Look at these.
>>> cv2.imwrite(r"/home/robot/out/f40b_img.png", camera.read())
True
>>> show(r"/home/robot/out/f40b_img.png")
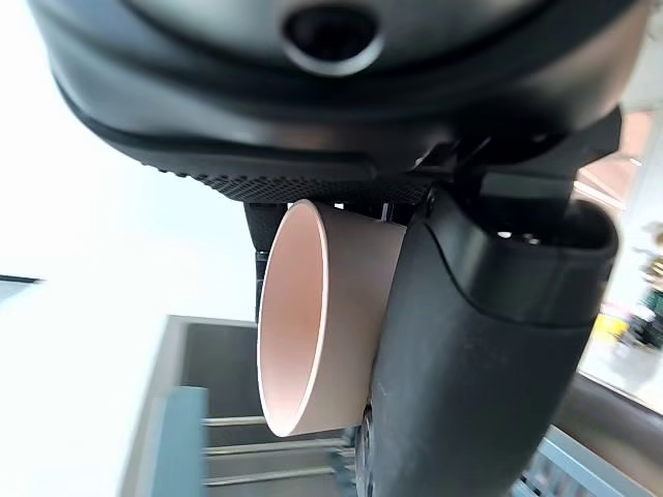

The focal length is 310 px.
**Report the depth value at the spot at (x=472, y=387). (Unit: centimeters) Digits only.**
6.8

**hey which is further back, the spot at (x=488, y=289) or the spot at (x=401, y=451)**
spot at (x=401, y=451)

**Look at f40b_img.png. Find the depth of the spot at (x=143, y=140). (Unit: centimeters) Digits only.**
5.8

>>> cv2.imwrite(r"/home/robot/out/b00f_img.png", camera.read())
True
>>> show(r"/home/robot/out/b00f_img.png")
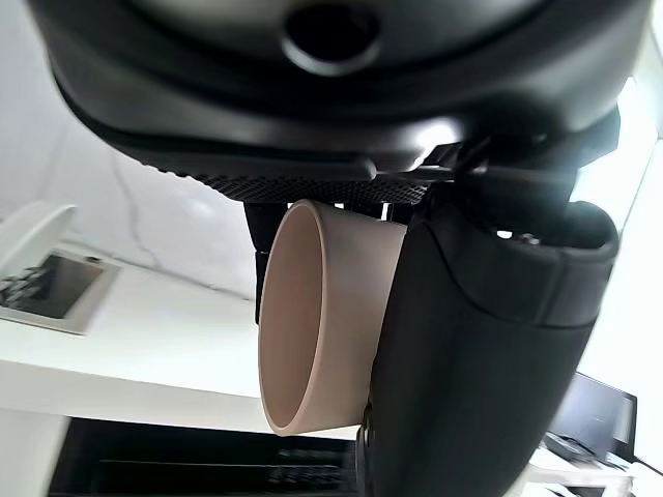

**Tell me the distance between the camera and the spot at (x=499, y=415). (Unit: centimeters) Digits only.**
6.9

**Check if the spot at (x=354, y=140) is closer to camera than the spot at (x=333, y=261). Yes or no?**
Yes

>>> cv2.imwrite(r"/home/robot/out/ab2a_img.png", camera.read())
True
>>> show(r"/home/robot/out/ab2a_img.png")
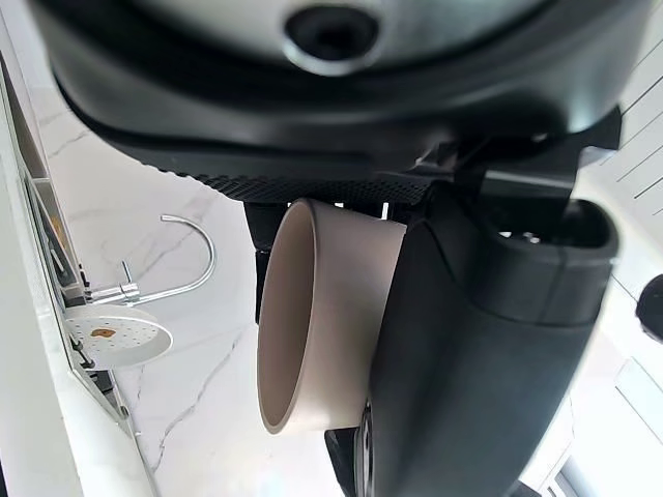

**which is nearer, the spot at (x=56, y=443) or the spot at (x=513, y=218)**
spot at (x=513, y=218)

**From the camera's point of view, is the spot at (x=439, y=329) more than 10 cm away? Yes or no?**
No

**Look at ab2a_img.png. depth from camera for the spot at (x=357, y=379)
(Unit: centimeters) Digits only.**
9.3

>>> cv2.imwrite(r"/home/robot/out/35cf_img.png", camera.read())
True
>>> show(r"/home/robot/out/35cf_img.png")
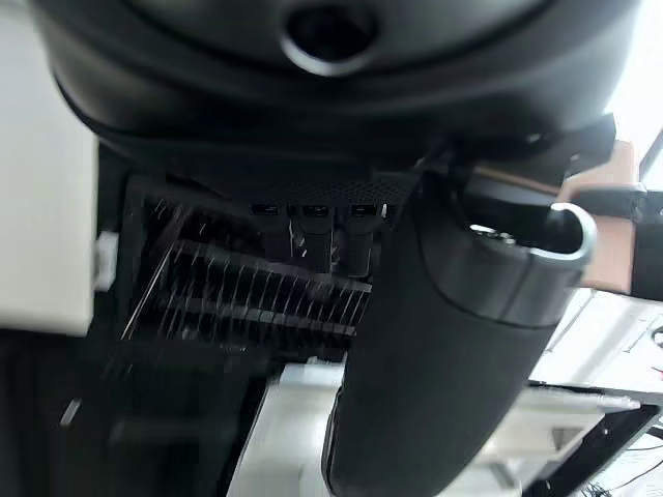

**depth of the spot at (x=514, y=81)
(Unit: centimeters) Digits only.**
4.6

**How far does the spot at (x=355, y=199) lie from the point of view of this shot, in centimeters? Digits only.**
8.3

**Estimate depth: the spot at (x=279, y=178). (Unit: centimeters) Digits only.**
7.0

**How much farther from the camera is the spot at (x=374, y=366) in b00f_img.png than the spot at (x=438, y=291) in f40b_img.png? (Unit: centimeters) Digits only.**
2.3

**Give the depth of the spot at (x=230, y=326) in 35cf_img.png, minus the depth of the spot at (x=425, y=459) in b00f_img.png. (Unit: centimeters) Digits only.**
35.8

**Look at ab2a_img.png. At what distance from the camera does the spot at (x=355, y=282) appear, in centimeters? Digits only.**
9.4

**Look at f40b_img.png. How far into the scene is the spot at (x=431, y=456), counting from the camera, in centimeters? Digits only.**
7.7

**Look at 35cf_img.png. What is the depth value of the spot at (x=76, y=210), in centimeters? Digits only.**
30.3

